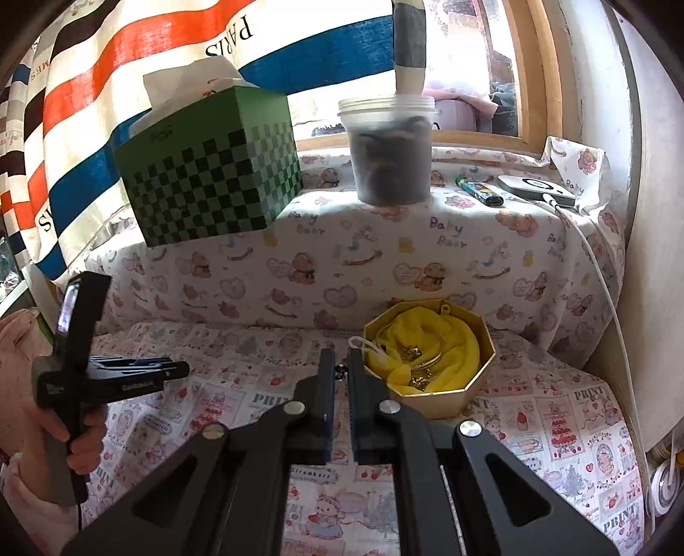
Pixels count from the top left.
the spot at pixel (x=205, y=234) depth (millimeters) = 234
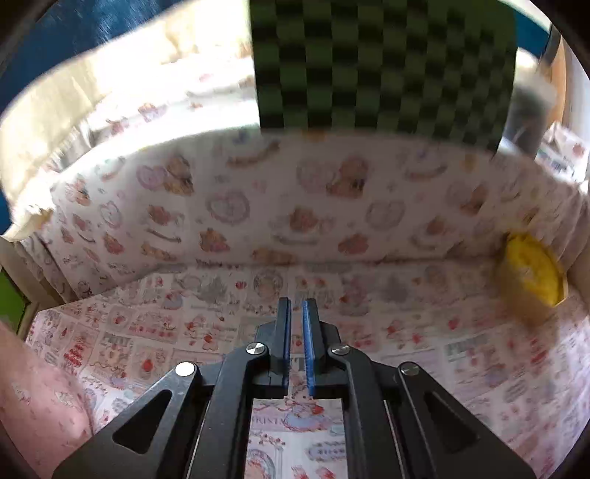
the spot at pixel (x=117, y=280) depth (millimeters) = 235
